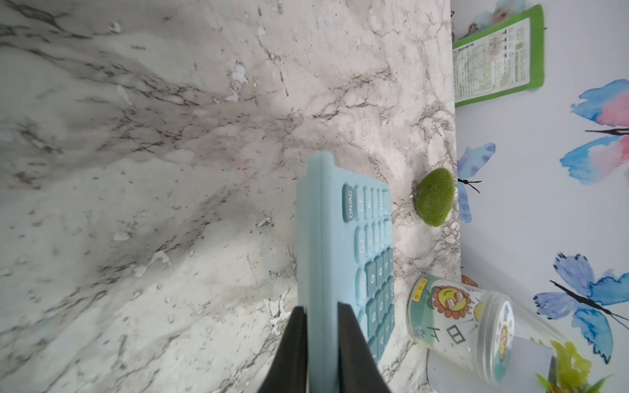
gripper opening for the green felt stone: 5.1 cm.
line length the green felt stone @ (434, 196) to the printed jar @ (456, 316): 12.4 cm.
